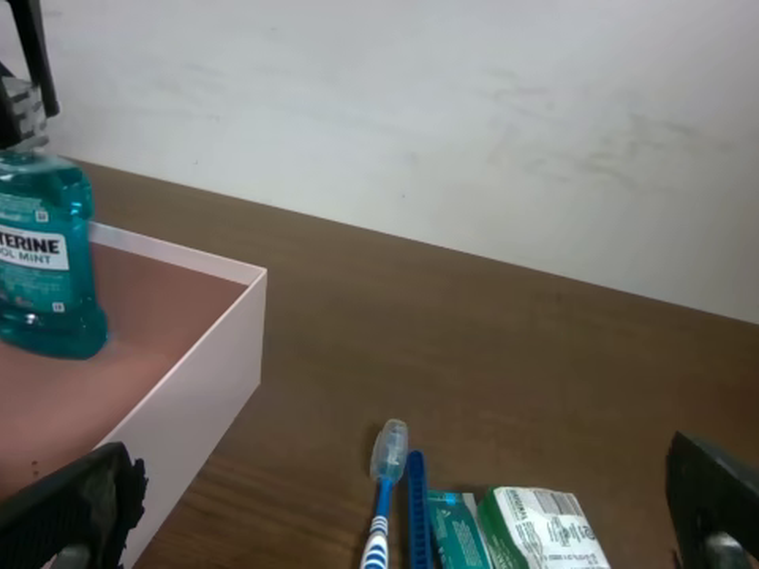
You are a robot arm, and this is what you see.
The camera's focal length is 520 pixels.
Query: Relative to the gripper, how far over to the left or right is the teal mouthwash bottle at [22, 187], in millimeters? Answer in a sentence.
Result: The off-center distance of the teal mouthwash bottle at [22, 187] from the gripper centerline is 202 mm to the left.
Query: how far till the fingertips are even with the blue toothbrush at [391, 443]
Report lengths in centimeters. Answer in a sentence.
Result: For the fingertips to be even with the blue toothbrush at [391, 443], the arm must advance 17 cm.
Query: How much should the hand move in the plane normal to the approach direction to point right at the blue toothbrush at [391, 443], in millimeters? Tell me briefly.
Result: It's 5 mm to the right and 145 mm down.
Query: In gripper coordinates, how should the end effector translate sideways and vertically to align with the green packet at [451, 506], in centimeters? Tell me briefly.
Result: It's 4 cm to the right and 17 cm down.
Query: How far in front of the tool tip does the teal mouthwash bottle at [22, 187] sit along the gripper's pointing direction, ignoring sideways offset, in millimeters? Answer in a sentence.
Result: Depth-wise, along the approach, the teal mouthwash bottle at [22, 187] lies in front of the fingers by 208 mm.
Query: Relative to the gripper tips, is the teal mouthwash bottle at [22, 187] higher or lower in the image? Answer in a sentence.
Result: The teal mouthwash bottle at [22, 187] is higher in the image.
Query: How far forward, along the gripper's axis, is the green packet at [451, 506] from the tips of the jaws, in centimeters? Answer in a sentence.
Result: The approach depth from the fingertips to the green packet at [451, 506] is about 14 cm.
